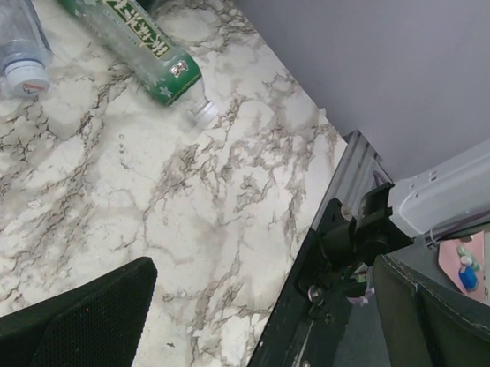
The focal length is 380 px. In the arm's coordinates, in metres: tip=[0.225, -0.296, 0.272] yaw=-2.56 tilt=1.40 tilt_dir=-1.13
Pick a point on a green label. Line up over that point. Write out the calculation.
Green label: at (152, 39)
Spot straight below the gripper: (67, 344)
Offset right in the picture ≈ -0.005 m (as if seen from straight overhead; perspective puts the point's pixel right of the landing spot)
Offset up in the picture ≈ 0.317 m
Picture right, in the arm's axes = (cos(yaw), sin(yaw)) = (cos(-2.56), sin(-2.56)) = (-0.836, -0.549)
Picture up, in the arm's axes = (-sin(yaw), cos(yaw)) = (0.549, -0.836)
Move = offset right × picture right + offset up × picture up = -0.005 × (-0.836, -0.549) + 0.317 × (0.549, -0.836) = (0.178, -0.262) m
Goal = tip + move = (0.225, -0.296) + (0.178, -0.262) = (0.403, -0.558) m
Length of the move = √(0.178² + (-0.262)²) = 0.317 m
Lined up before the move (within 0.02 m)? 0.317 ≥ 0.02, so no
